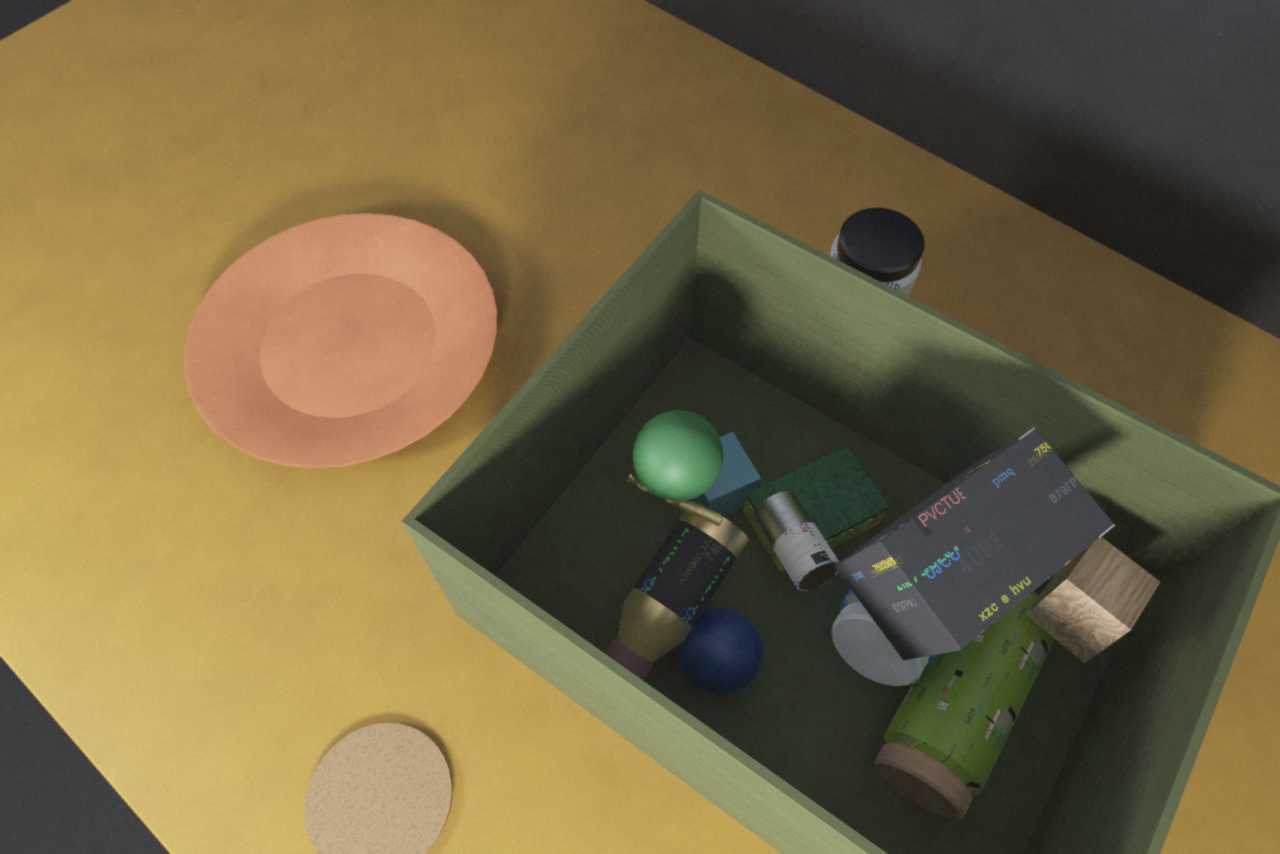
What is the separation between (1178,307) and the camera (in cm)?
77.7

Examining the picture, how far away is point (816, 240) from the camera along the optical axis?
81.3 cm

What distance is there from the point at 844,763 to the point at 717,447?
0.231 metres

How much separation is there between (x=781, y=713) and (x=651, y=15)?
0.735m

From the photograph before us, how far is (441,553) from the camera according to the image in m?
0.496

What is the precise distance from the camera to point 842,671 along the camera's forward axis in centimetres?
62.2

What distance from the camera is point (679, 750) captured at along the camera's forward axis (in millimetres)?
511

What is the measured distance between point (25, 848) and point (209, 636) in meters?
1.124

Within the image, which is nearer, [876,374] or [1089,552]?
[1089,552]

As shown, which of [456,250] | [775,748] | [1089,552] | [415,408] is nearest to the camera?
[1089,552]

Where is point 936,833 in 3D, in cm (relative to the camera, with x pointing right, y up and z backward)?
(18.9, -25.9, -57.2)

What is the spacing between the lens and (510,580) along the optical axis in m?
0.654

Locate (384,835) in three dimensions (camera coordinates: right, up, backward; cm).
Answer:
(-16.2, -25.9, -57.0)

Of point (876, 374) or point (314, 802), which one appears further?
point (876, 374)

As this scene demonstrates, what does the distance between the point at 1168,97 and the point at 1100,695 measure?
17.63 inches

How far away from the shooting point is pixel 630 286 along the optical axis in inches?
23.13

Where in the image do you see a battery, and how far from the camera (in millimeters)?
(796, 540), 595 millimeters

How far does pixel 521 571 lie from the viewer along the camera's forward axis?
25.87 inches
